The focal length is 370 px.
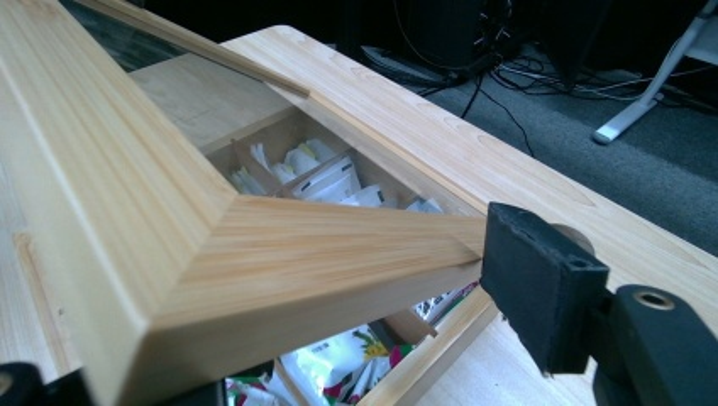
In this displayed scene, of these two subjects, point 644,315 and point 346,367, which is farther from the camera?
point 346,367

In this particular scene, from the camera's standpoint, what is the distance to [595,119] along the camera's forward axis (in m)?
1.56

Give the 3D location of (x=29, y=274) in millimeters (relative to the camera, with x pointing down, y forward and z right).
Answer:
(41, 209, -188)

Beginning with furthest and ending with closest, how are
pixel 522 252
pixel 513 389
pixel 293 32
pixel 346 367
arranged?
pixel 293 32, pixel 513 389, pixel 346 367, pixel 522 252

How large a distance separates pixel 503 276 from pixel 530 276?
11 mm

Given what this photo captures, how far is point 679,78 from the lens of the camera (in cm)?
162.4

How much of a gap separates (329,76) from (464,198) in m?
0.32

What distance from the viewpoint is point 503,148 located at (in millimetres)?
406

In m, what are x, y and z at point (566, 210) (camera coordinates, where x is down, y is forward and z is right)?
(0.007, 0.344, 0.195)

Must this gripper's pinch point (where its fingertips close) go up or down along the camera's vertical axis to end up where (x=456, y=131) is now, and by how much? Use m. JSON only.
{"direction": "up", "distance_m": 0.090}

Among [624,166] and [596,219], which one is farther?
[624,166]

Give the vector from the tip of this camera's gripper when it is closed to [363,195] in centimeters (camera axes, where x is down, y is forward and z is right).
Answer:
(-1.2, 17.4, -0.5)

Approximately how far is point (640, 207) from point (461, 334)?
136.9 cm

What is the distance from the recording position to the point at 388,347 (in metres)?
0.20

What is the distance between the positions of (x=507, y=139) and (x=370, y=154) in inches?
52.41

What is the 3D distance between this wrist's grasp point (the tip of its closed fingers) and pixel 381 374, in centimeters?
10.8

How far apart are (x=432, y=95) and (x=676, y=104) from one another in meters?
1.09

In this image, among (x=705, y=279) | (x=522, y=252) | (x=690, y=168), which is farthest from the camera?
(x=690, y=168)

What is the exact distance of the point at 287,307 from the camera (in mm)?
63

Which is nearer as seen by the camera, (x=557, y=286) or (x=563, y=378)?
(x=557, y=286)

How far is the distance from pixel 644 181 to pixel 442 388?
1.45m

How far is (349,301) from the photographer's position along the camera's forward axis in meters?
0.07

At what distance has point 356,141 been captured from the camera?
29.1cm

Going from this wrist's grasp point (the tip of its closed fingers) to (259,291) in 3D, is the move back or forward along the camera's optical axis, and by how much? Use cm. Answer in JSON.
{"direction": "back", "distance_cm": 5.1}

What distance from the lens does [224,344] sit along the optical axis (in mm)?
58

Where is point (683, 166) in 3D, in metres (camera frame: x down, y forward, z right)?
(-0.135, 1.359, 1.209)

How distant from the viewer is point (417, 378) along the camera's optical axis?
0.17 m
